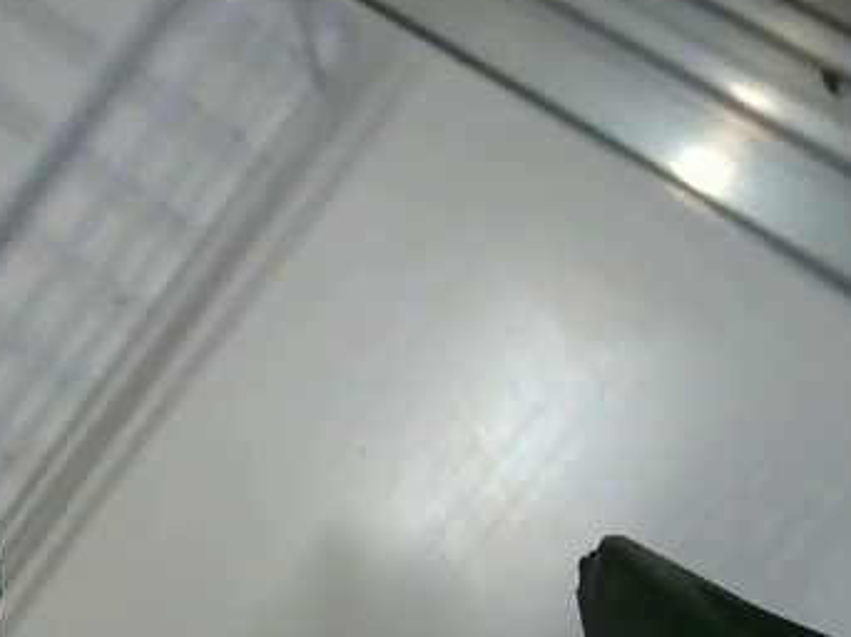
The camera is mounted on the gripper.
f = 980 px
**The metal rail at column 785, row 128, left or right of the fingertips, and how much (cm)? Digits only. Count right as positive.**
14.0

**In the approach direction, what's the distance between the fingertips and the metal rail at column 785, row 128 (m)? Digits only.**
0.158

